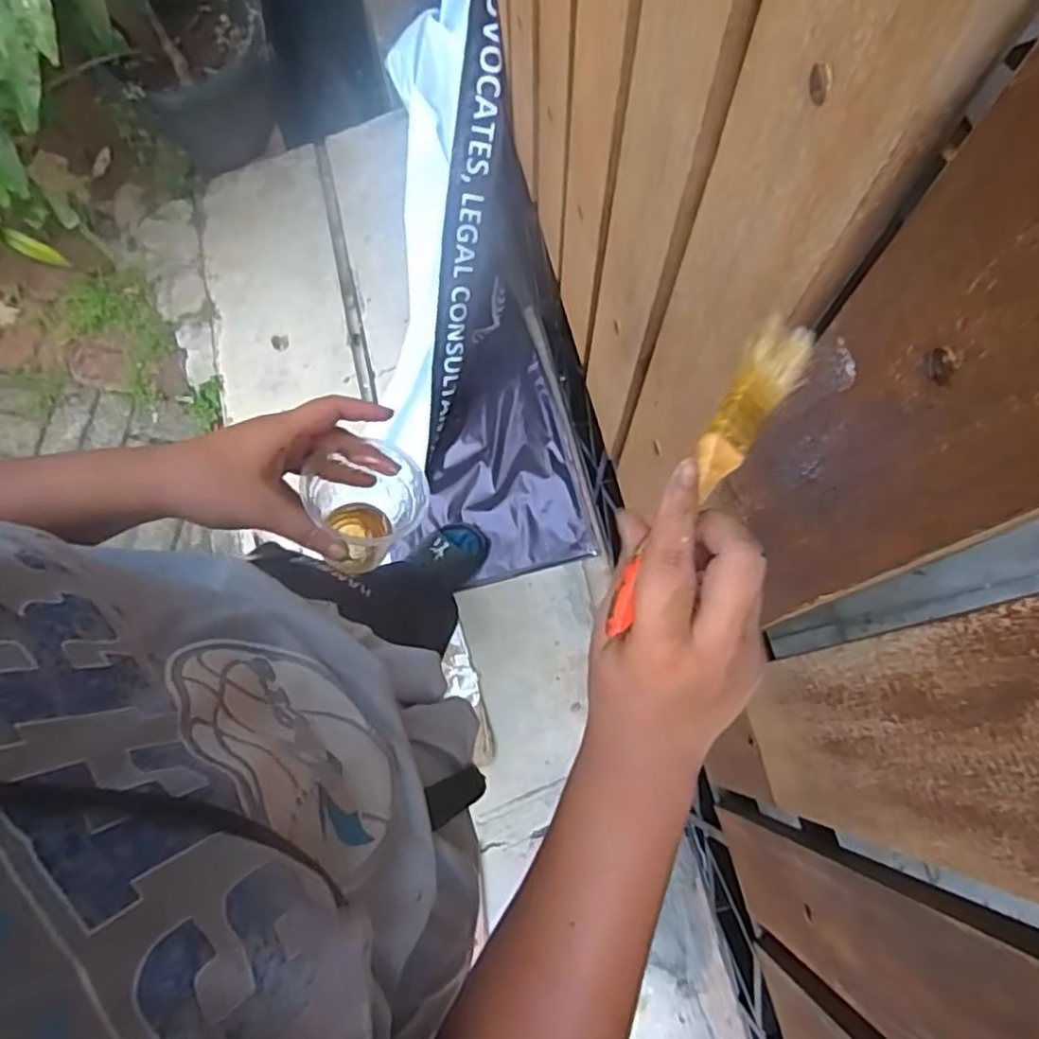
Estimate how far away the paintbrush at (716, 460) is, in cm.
33.6
